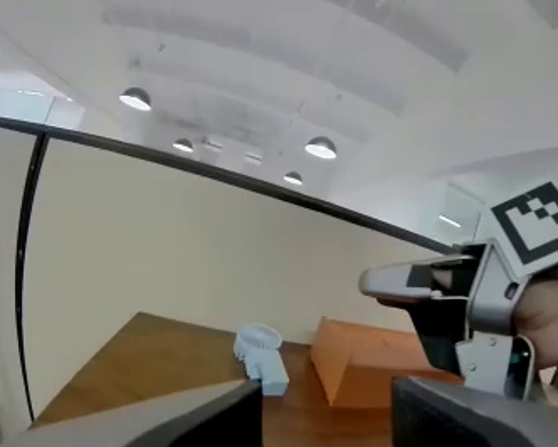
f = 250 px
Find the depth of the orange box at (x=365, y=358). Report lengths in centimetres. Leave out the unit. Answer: 30.0
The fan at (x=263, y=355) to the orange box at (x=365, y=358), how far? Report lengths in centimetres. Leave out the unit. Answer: 14.4
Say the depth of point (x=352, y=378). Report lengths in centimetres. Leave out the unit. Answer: 27.7
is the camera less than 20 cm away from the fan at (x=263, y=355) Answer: no
